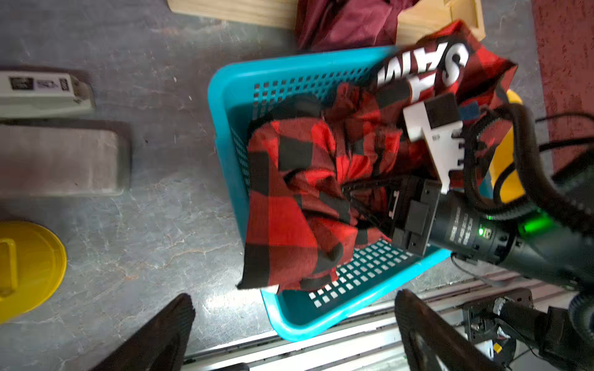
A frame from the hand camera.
Would pushing the grey block @ (58,161) toward the gripper mean moving it leftward in the camera's view?
Answer:
no
Moving the grey block @ (58,161) away from the photo's centre by pushing: which side is the pusher on, left or right?
Answer:
right
